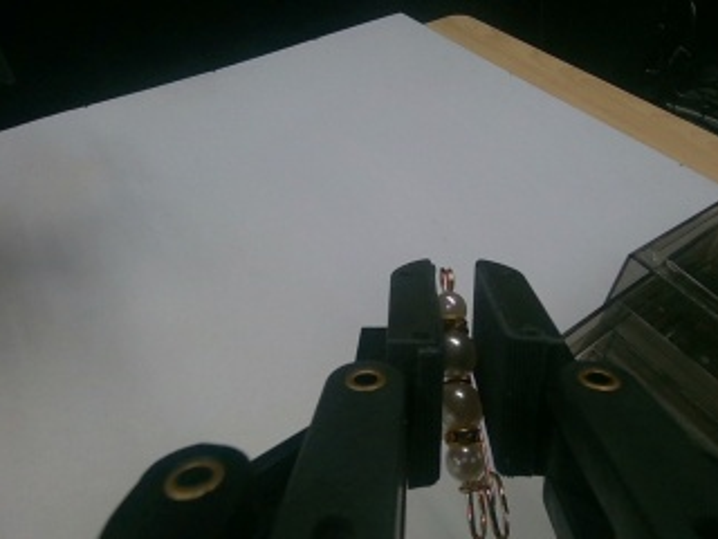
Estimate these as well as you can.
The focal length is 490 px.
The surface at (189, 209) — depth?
About 38.6 centimeters.

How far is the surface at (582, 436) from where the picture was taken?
Its depth is about 5.8 centimeters.

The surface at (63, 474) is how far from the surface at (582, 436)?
I get 27.5 centimeters.

